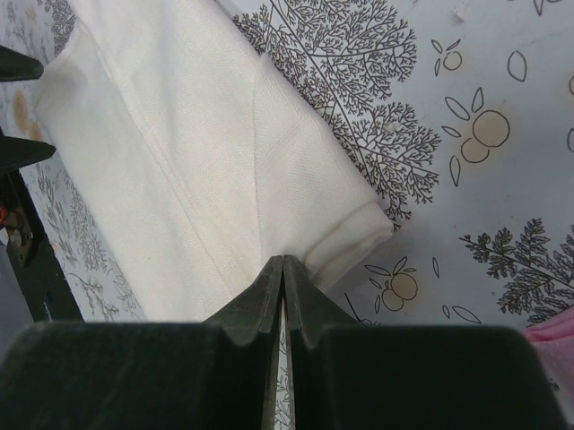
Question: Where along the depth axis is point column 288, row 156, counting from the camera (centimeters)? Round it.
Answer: About 14 centimeters from the camera.

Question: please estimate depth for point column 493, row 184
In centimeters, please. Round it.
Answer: That's 11 centimeters.

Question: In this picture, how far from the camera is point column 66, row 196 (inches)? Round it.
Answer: Looks like 12 inches.

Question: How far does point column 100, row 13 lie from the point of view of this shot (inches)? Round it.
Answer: It's about 8 inches away.

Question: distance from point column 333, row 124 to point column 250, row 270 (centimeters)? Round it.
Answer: I get 8 centimeters.

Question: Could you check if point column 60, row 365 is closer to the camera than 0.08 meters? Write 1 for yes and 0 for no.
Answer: 1

